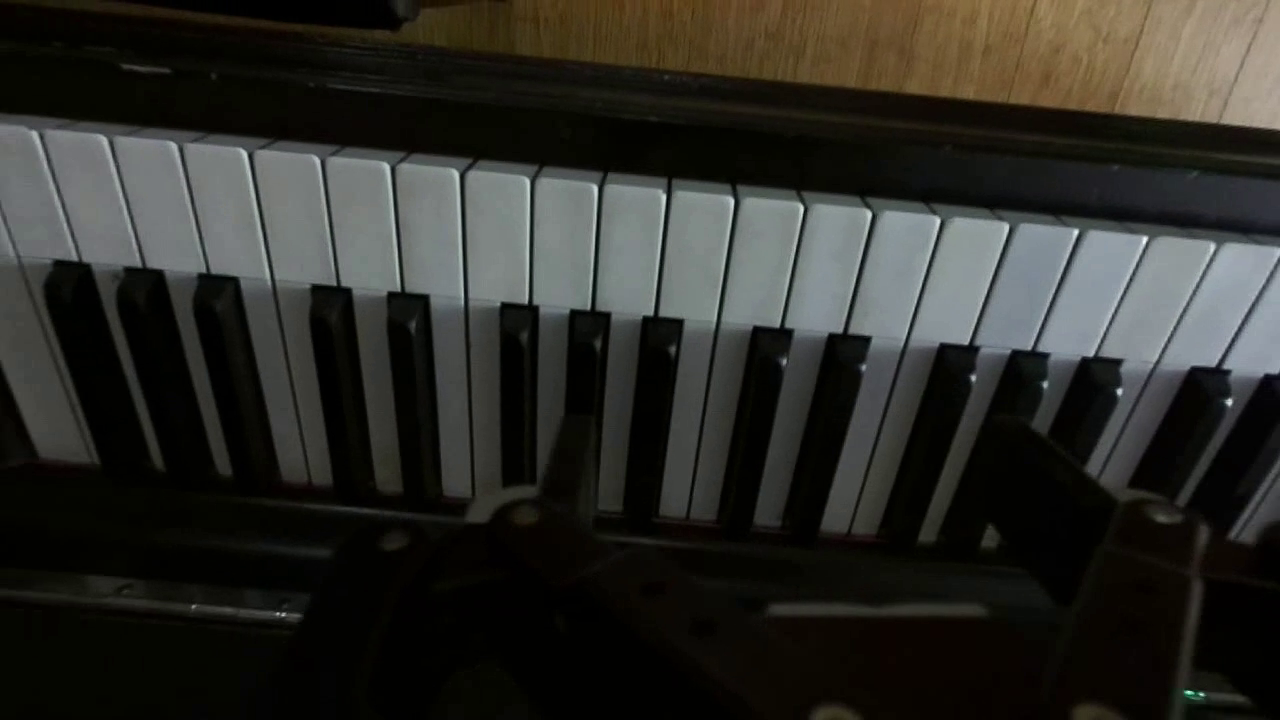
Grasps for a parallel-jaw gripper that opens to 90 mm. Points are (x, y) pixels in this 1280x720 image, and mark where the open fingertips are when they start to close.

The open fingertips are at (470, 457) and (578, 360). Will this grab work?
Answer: No

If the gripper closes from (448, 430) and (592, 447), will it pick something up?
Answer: Yes

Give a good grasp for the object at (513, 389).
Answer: [[466, 414], [573, 416]]

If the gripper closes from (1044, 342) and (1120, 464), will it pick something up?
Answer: No

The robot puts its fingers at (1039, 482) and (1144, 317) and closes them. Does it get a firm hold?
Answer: Yes

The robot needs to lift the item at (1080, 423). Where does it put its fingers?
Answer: [[1077, 480], [1096, 325]]

